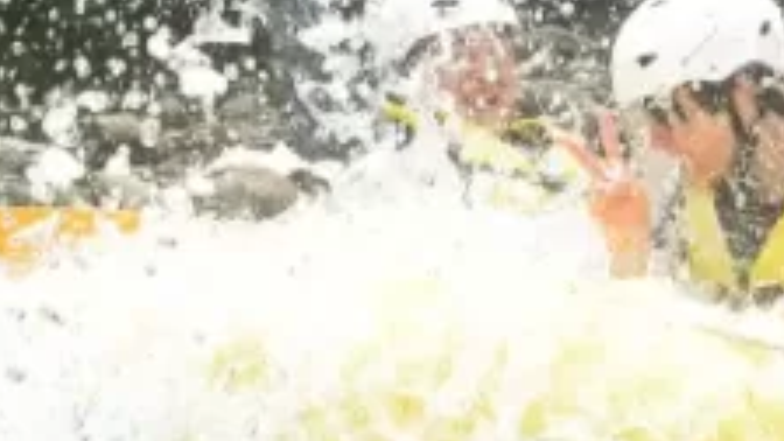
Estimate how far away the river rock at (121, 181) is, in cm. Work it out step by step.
Opposite edges: (126, 145), (126, 209)
Physical span: about 31.2 cm
Span in pixels = 209 - 145 = 64 px
Focal length: about 2590 px
Distance = focal length * physical span / span in pixels = 2590 * 31.2 / 64 = 1262.6 cm
